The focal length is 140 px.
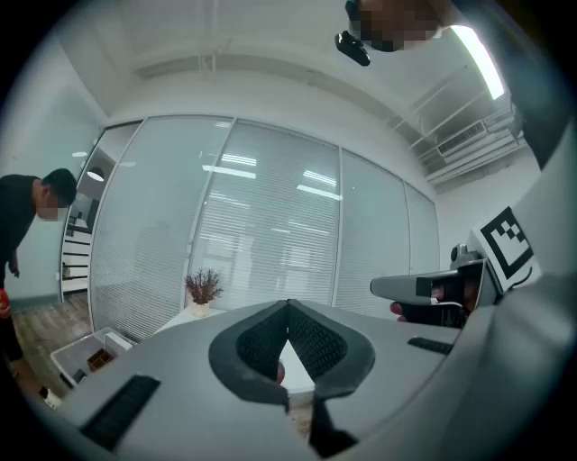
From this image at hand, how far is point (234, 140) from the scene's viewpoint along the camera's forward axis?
3.408 feet

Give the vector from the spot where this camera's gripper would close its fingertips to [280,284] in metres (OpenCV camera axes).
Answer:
(-0.066, 0.331, 0.814)

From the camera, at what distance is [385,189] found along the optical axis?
1368 mm

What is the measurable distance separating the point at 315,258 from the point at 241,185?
80.4 centimetres

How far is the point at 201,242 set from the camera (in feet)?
2.766

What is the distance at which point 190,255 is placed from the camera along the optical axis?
801 millimetres

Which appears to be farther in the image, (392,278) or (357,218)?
(357,218)

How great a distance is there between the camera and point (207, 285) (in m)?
0.684

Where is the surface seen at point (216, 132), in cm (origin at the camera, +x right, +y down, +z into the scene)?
(-66.4, -90.7, 100.5)

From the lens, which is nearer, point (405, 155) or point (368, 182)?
point (368, 182)

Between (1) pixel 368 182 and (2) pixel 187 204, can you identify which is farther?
(1) pixel 368 182

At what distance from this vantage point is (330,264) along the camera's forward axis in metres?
1.041

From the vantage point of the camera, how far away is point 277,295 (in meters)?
0.903

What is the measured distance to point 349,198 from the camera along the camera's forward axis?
1196mm

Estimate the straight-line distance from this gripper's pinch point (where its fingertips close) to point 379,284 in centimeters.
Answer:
9.5

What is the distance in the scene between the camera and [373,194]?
1.295 metres

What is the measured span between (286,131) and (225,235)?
45.45 inches

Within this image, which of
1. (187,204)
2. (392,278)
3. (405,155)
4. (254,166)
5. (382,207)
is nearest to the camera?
(392,278)

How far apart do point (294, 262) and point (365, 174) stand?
1233mm

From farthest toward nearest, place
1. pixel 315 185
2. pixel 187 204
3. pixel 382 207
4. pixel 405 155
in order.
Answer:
pixel 405 155, pixel 382 207, pixel 315 185, pixel 187 204

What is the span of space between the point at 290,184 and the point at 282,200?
0.166 metres

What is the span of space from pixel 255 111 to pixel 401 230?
210.9 cm

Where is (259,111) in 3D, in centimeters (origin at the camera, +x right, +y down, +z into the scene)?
(-32.1, -129.9, 117.1)

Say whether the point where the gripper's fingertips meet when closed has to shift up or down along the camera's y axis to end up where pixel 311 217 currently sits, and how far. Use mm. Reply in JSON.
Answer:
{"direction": "up", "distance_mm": 162}

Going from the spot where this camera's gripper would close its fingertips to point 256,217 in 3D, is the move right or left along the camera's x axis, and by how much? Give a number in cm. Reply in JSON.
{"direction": "left", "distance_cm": 24.4}

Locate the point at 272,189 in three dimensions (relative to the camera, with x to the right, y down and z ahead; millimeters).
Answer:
(-128, -327, 1037)

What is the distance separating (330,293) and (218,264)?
0.862 metres
